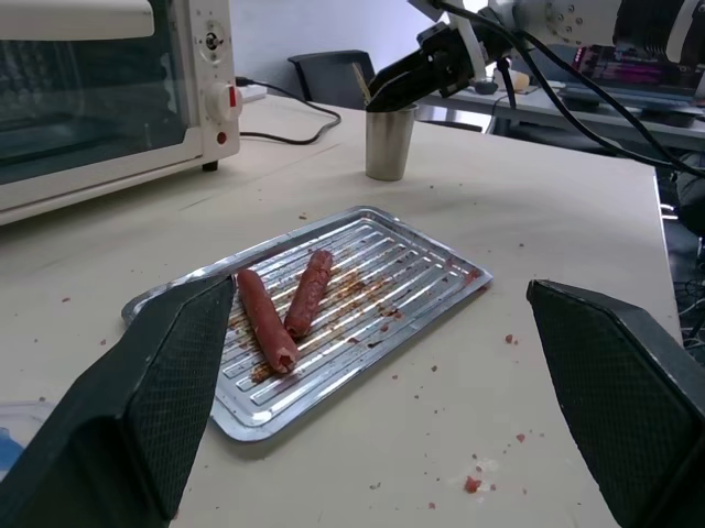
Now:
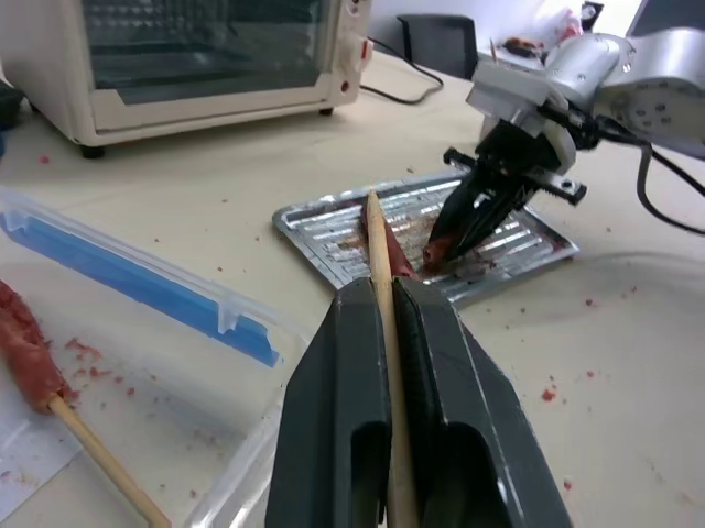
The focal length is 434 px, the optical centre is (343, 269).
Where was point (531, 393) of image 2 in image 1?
[452, 485]
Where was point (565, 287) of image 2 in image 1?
[482, 326]
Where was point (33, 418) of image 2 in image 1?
out of view
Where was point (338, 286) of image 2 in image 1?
hidden
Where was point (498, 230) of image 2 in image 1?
[402, 271]
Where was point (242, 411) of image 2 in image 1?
out of view
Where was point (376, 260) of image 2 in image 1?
moved
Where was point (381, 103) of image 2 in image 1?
[273, 148]
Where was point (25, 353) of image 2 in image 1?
out of view
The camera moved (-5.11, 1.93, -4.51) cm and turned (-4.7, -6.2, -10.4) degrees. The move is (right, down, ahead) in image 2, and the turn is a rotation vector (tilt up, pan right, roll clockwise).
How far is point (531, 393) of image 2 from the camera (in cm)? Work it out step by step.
Match in image 1: (452, 485)
Lens distortion: small
Without the rotation = (452, 485) rotated by (4.7, 6.2, 10.4) degrees = (460, 468)
Shift in y = 468 - 393 = 75 px
Pixels from centre = 468 - 269 = 199 px
Depth = (focal length · move down - pixels from centre · move ahead) / shift = (434 · 1.93 - 199 · (-4.51)) / 75 = (837.62 - (-897.49)) / 75 = 1735.11 / 75 = 23.1 cm
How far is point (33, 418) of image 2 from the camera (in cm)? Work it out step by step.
Match in image 1: out of view, so can't triangulate
Depth by eye ≈ 17.5 cm
